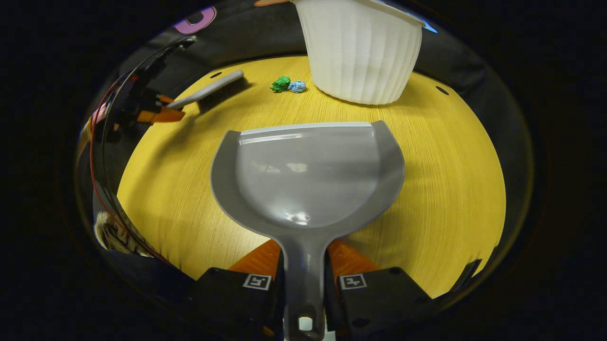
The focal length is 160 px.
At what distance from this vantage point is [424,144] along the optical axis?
0.163 metres

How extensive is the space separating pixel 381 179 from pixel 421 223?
0.075m

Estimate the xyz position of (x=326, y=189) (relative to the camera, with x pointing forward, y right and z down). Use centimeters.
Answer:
(15.2, 2.3, 1.7)

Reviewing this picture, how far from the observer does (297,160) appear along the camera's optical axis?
0.169 m

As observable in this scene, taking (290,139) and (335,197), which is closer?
(335,197)

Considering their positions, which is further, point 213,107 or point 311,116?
point 213,107

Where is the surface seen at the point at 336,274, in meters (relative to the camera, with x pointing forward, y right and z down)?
(0.076, 0.021, 0.073)

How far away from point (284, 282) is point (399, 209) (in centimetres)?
13.1

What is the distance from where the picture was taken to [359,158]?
0.162 meters

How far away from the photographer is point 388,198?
0.119 meters

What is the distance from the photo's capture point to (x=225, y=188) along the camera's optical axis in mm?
144

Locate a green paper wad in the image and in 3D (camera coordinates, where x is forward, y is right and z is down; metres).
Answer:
[280,84], at (0.225, -0.042, -0.182)

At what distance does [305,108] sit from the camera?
0.211m

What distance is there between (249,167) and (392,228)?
17.4 centimetres

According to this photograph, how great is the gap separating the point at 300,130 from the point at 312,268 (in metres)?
0.166

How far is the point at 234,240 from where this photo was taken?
13.4 cm

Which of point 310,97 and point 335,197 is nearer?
point 335,197

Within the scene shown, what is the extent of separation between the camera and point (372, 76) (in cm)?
14.6
